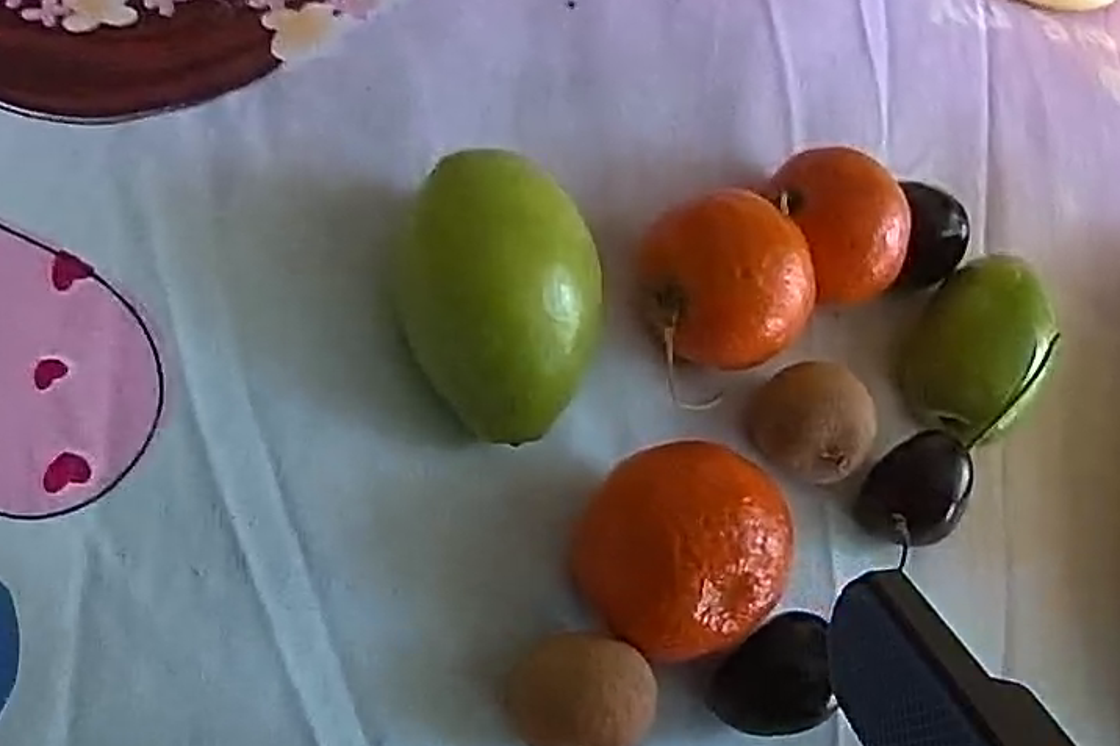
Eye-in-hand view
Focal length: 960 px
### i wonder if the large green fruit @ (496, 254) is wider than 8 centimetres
no

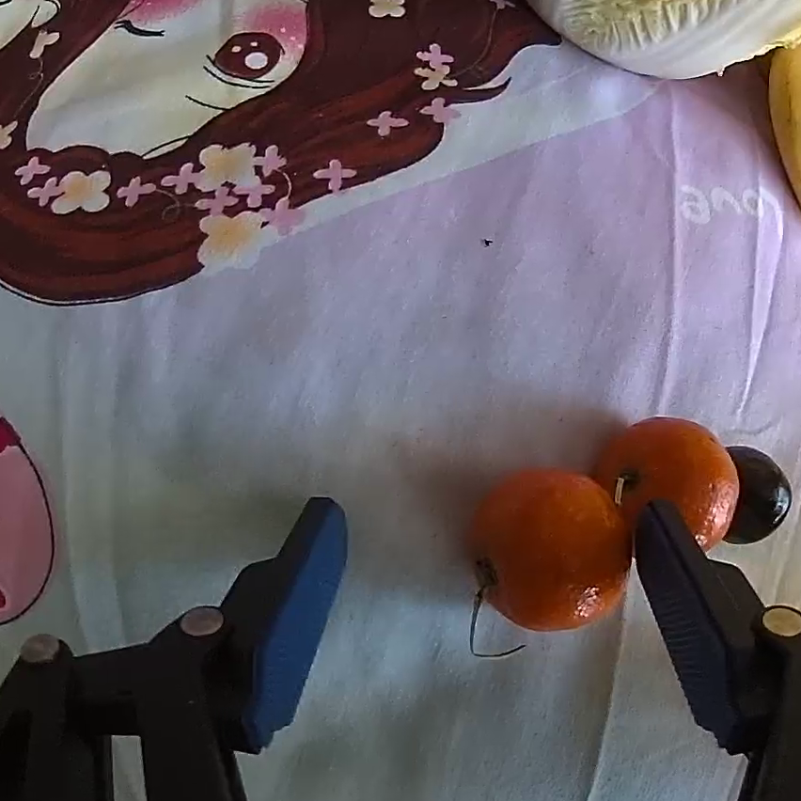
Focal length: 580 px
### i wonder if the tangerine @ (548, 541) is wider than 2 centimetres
yes

